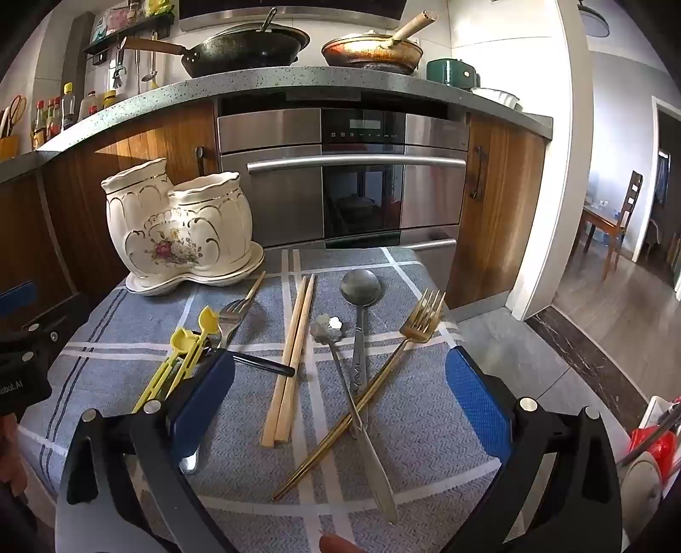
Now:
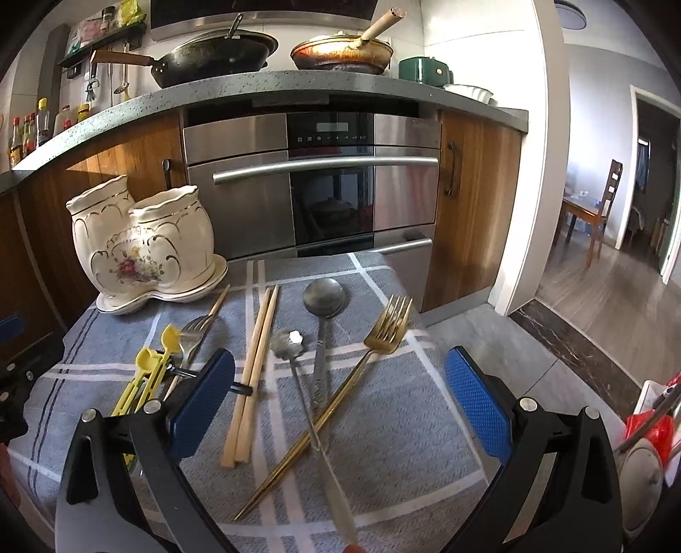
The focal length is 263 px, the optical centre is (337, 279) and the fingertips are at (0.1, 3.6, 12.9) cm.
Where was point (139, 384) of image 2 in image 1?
[173, 364]
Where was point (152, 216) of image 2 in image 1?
[194, 199]
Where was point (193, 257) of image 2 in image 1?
[232, 242]
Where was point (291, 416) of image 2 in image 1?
[332, 397]
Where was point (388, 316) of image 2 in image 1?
[422, 308]
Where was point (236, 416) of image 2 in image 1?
[277, 396]
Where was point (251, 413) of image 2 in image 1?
[292, 393]
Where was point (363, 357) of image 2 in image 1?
[399, 344]
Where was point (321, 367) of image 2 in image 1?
[360, 352]
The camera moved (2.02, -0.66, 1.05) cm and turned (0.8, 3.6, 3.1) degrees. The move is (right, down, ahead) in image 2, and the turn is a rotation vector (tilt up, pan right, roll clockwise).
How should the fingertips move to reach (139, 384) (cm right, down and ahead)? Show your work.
In image 1: (173, 364)
Lens distortion: too large to triangulate
Depth ~ 15.2 cm
Right of the camera ~ -15.8 cm
Down from the camera ~ 8.4 cm
Offset = (right, down, depth) - fingertips = (-15.8, 8.4, 15.2) - (0.1, 3.6, 12.9) = (-15.9, 4.8, 2.3) cm
Between the fingers? no
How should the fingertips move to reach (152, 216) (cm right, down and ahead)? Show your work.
In image 1: (194, 199)
Lens distortion: too large to triangulate
Depth ~ 19.2 cm
Right of the camera ~ -17.0 cm
Down from the camera ~ -5.8 cm
Offset = (right, down, depth) - fingertips = (-17.0, -5.8, 19.2) - (0.1, 3.6, 12.9) = (-17.1, -9.4, 6.3) cm
Between the fingers? no
